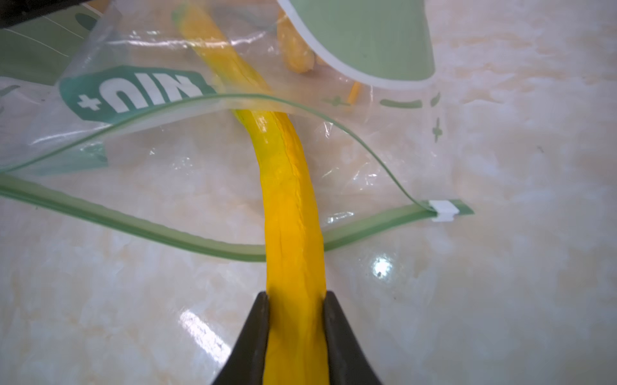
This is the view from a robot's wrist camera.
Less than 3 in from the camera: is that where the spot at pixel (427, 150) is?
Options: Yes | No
No
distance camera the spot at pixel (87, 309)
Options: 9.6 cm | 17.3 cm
17.3 cm
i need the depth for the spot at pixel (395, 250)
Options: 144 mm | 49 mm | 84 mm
144 mm
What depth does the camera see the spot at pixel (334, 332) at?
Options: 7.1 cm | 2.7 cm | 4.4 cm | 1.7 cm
7.1 cm
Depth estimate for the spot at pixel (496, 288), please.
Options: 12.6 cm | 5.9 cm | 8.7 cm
12.6 cm
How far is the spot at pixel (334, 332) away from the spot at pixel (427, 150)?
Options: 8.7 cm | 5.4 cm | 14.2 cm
14.2 cm
